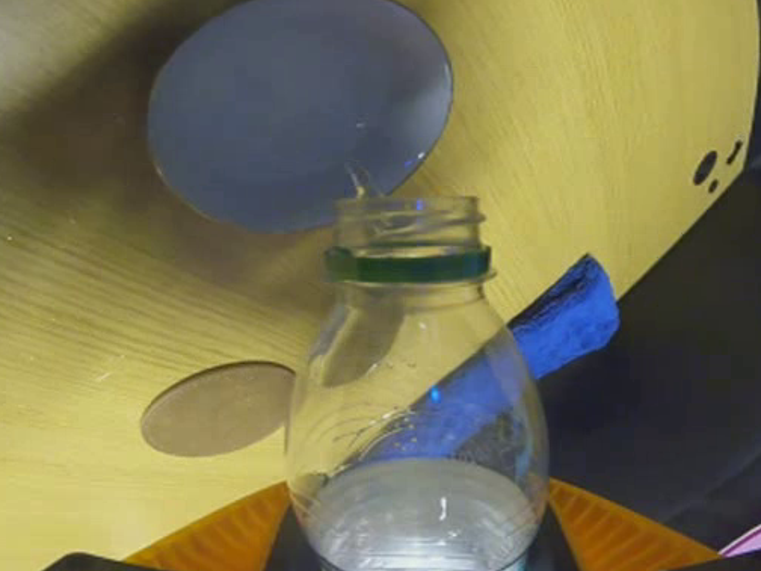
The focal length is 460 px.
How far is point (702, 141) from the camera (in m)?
0.360
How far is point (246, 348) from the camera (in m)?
0.233
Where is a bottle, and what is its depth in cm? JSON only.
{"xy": [420, 458], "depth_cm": 9.4}
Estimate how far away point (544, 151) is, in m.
0.270
